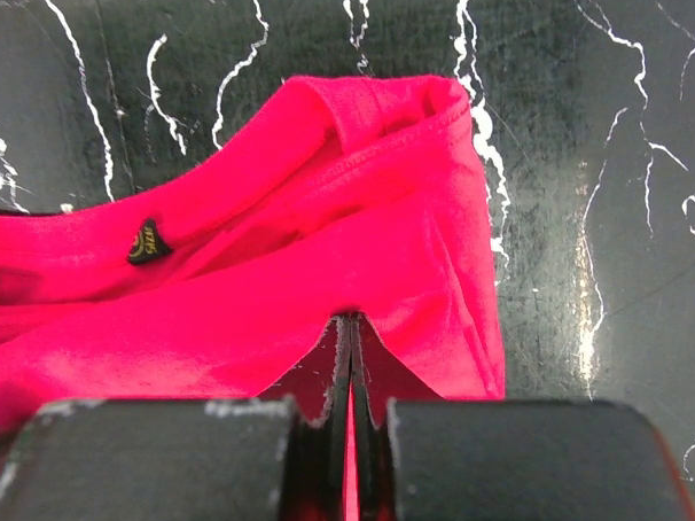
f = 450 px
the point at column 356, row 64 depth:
16 cm
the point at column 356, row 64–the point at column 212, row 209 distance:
7 cm
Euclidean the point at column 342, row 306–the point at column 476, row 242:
5 cm
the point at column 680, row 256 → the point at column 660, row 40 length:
8 cm
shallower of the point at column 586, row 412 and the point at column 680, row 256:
the point at column 586, row 412
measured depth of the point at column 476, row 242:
15 cm
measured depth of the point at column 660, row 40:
15 cm
